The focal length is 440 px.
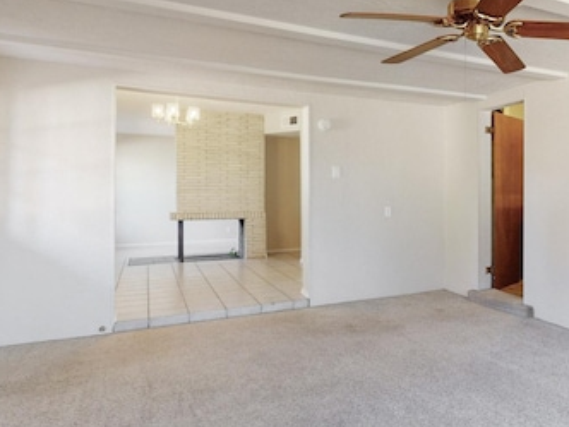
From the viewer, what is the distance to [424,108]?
17.5ft

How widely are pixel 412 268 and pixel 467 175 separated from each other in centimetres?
135

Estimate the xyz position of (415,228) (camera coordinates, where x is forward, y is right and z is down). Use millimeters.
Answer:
(5404, 1701, 191)

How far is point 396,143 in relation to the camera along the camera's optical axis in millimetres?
5277

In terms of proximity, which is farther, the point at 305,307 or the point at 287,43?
the point at 305,307

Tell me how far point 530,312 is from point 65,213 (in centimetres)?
451

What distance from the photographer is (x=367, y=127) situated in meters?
5.14

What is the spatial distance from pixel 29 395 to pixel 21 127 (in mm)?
2207

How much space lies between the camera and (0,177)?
418 cm

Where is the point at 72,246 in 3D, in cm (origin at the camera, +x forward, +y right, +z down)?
(434, -179, 27)

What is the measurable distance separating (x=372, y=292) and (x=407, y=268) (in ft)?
1.82

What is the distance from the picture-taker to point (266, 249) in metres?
8.39

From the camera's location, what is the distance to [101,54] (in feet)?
12.4

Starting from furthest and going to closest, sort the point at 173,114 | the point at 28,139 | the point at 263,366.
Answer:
1. the point at 173,114
2. the point at 28,139
3. the point at 263,366

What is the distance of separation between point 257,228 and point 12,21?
207 inches

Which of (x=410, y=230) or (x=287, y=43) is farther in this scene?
(x=410, y=230)

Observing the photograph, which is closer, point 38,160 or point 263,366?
point 263,366

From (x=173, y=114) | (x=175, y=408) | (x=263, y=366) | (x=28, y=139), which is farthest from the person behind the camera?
(x=173, y=114)

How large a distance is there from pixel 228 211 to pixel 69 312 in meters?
3.76

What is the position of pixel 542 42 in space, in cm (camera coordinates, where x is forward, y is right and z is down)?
(284, 187, -124)

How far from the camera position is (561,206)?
381cm

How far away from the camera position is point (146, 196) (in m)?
9.30

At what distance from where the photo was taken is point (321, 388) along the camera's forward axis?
2.99m
